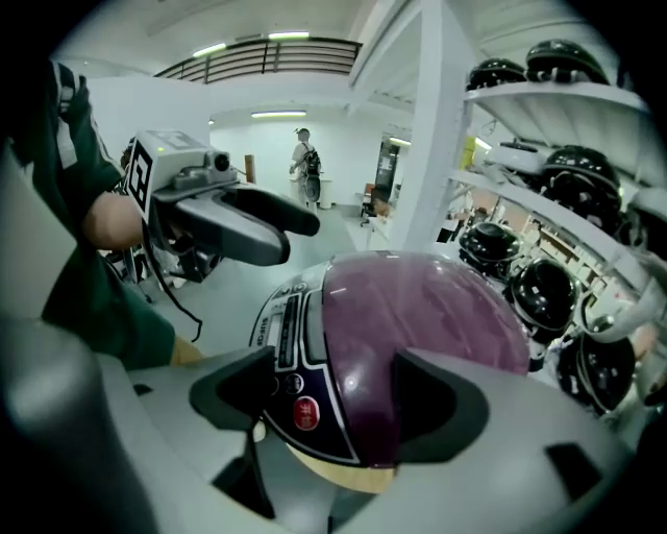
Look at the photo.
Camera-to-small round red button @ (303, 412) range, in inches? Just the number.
3
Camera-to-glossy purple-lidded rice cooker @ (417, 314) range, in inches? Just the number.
6
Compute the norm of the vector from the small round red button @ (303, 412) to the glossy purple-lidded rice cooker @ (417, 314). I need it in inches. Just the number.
5
